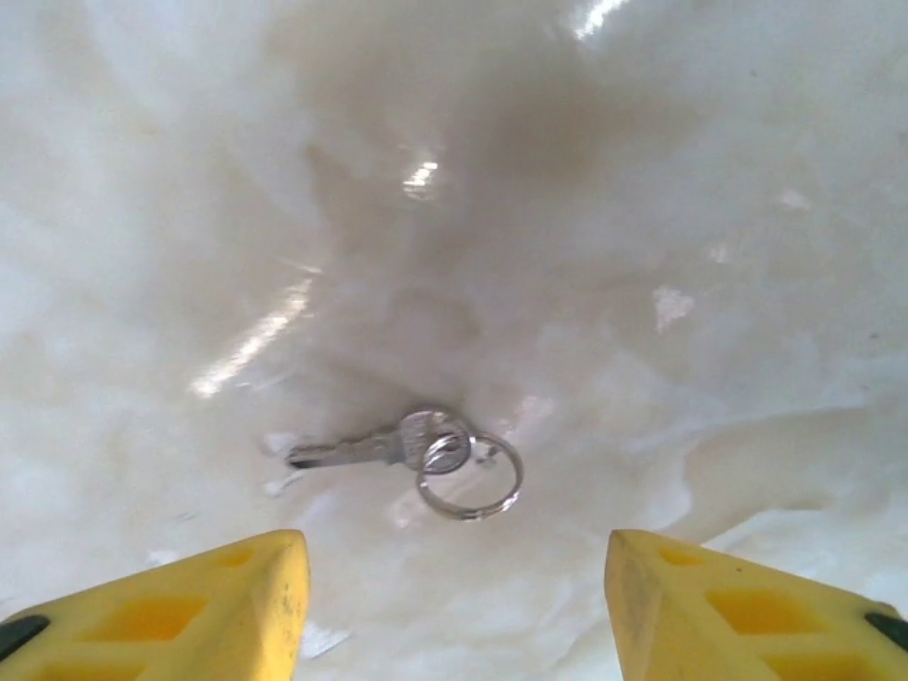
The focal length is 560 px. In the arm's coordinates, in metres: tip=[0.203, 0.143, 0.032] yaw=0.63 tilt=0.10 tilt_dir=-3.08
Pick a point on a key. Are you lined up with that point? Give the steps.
Key: at (372, 446)
Spot straight below the gripper: (467, 465)
Offset right in the image ≈ -0.021 m
Offset up in the image ≈ 0.004 m
Image right, in the arm's axes = (cos(yaw), sin(yaw)) = (cos(0.63), sin(0.63)) = (0.808, 0.589)
Image up, in the arm's axes = (-sin(yaw), cos(yaw)) = (-0.589, 0.808)
Move = offset right × image right + offset up × image up = -0.021 × (0.808, 0.589) + 0.004 × (-0.589, 0.808) = (-0.019, -0.009) m
Target = tip + move = (0.203, 0.143) + (-0.019, -0.009) = (0.184, 0.134) m
Distance to move = √((-0.019)² + (-0.009)²) = 0.021 m
Lined up (within 0.02 m)? 0.021 ≥ 0.02, so no
